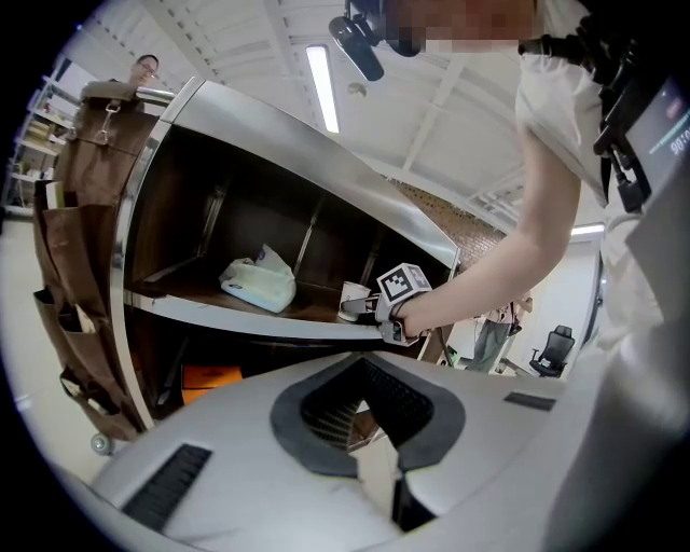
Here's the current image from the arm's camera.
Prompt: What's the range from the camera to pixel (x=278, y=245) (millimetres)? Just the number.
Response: 574

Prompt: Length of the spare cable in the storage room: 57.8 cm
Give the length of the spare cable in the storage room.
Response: The spare cable in the storage room is 57.8 cm long.

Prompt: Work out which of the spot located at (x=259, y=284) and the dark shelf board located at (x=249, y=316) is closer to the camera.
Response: dark shelf board

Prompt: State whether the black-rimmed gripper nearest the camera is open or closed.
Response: It looks open

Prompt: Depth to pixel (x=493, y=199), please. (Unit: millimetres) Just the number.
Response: 1780

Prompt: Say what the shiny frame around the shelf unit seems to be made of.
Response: Silver-coloured metal

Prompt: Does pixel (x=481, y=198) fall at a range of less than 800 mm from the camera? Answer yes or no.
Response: no

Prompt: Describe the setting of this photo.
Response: It is an indoor room with a white ceiling, strip lights and a shelf unit in front of the camera.

